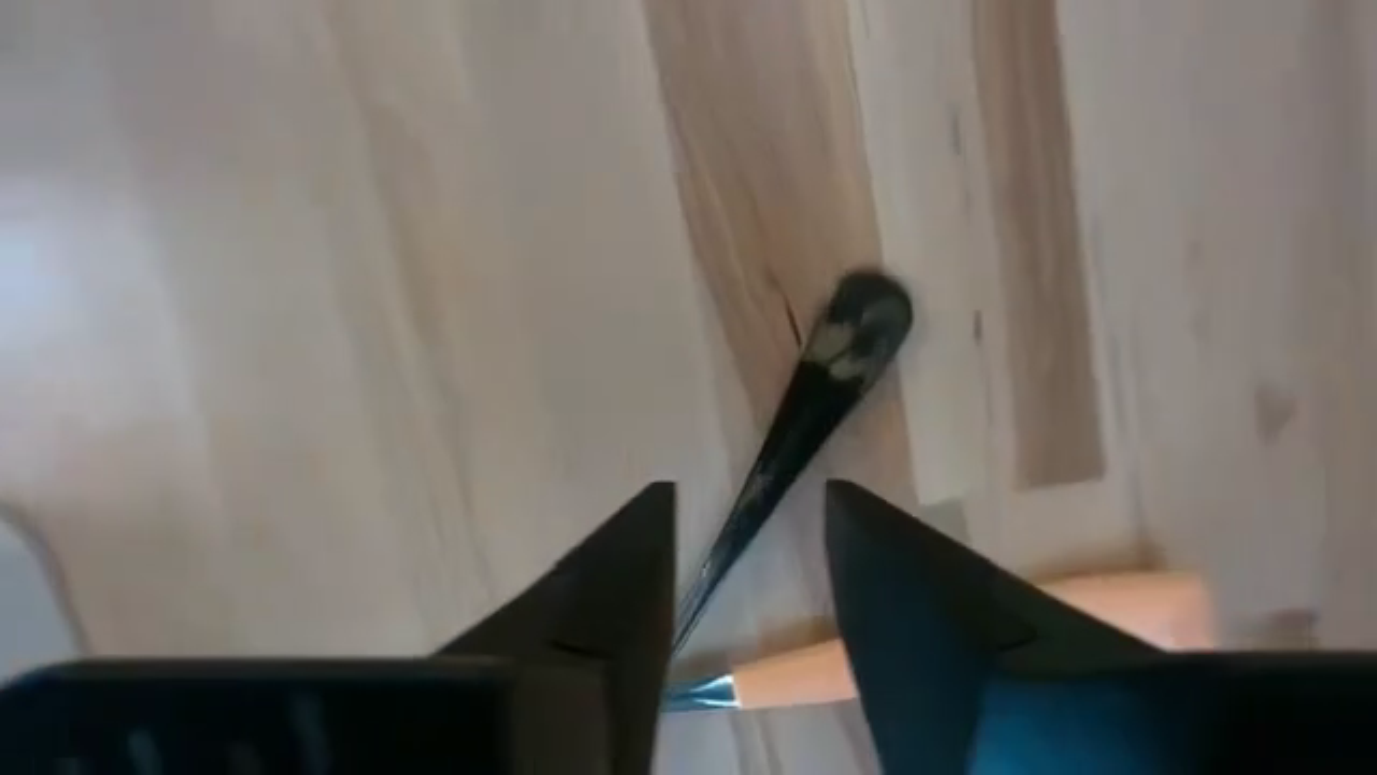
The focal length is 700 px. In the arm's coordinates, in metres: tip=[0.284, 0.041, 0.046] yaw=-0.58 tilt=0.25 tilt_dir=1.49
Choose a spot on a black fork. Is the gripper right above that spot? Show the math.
Black fork: at (801, 420)
Going straight down, the gripper lands at: (765, 441)
Error right in the picture ≈ 0.008 m
Error up in the picture ≈ 0.005 m
Picture right, in the arm's axes = (cos(yaw), sin(yaw)) = (cos(-0.58), sin(-0.58)) = (0.836, -0.548)
Picture up, in the arm's axes = (-sin(yaw), cos(yaw)) = (0.548, 0.836)
Move = error right × picture right + error up × picture up = 0.008 × (0.836, -0.548) + 0.005 × (0.548, 0.836) = (0.009, 0.000) m
New position = tip + move = (0.284, 0.041) + (0.009, 0.000) = (0.293, 0.041) m
Distance to move = √(0.009² + 0.000²) = 0.009 m
Lined up (within 0.02 m)? 0.009 < 0.02, so yes
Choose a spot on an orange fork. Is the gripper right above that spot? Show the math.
Orange fork: at (1152, 608)
Going straight down, the gripper lands at: (765, 441)
Error right in the picture ≈ 0.088 m
Error up in the picture ≈ -0.036 m
Picture right, in the arm's axes = (cos(yaw), sin(yaw)) = (cos(-0.58), sin(-0.58)) = (0.836, -0.548)
Picture up, in the arm's axes = (-sin(yaw), cos(yaw)) = (0.548, 0.836)
Move = error right × picture right + error up × picture up = 0.088 × (0.836, -0.548) + (-0.036) × (0.548, 0.836) = (0.054, -0.078) m
New position = tip + move = (0.284, 0.041) + (0.054, -0.078) = (0.338, -0.037) m
Distance to move = √(0.054² + (-0.078)²) = 0.095 m
Lined up (within 0.02 m)? 0.095 ≥ 0.02, so no
